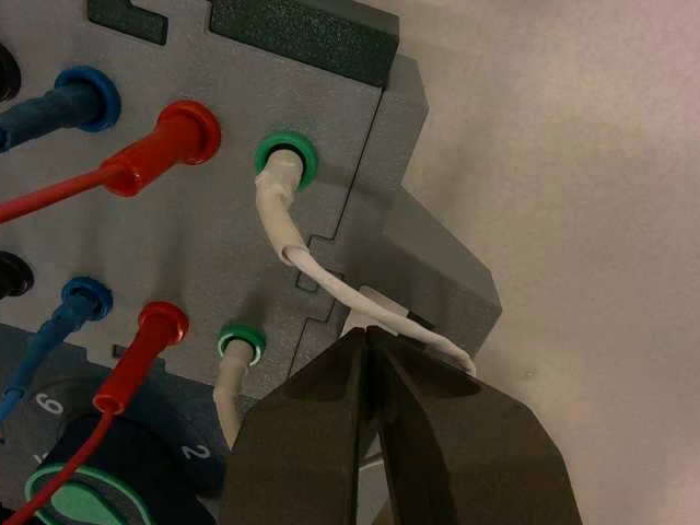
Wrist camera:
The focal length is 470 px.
Q: Where along the depth axis is point (539, 281), counting from the camera in inches? Return JSON.
A: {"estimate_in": 7.2}
Q: Work out which of point (501, 405) and point (489, 82) is closer to the camera. Return JSON.
A: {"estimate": "point (501, 405)"}
Q: Estimate how far from the lens point (564, 160) is. (in inches) Return JSON.
A: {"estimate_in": 6.4}
Q: Estimate the camera's range to point (562, 328). (in inches) Return JSON.
A: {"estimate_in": 7.5}
Q: Next, the distance between point (499, 208) and point (562, 328). (in inches) Return JSON.
A: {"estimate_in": 2.4}
Q: What's the depth of point (692, 308) in this frame in inches? Return JSON.
A: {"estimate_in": 7.1}
Q: Is distance camera to point (499, 208) smaller than 20 in? Return JSON.
A: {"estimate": true}
Q: what is distance between point (501, 405) and point (539, 281)
(in inches) Return JSON.
A: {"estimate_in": 4.4}
